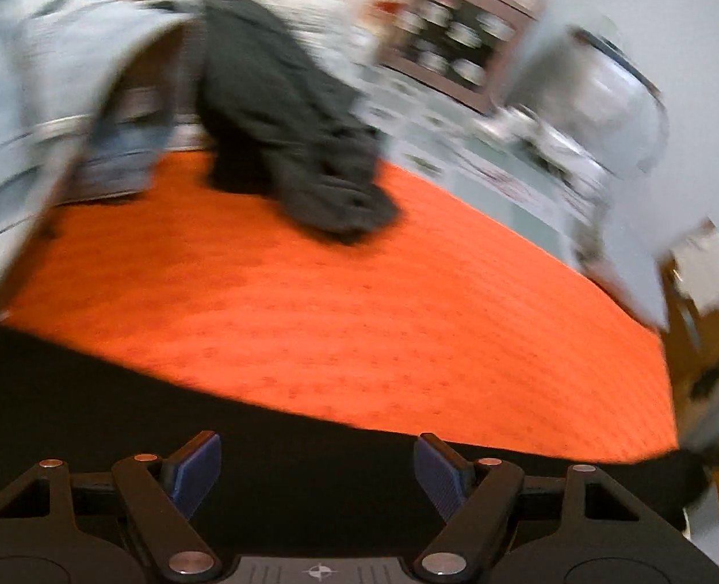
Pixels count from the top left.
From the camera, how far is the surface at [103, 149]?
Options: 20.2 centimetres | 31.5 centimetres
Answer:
31.5 centimetres
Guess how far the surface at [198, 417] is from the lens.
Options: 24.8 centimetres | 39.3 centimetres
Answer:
24.8 centimetres
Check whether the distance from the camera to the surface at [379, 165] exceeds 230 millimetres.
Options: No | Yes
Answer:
Yes
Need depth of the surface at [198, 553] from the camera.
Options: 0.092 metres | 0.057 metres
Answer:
0.057 metres
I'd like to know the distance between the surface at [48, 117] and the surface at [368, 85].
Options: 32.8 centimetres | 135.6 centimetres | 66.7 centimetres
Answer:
66.7 centimetres
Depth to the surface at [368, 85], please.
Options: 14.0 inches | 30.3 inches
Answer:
30.3 inches
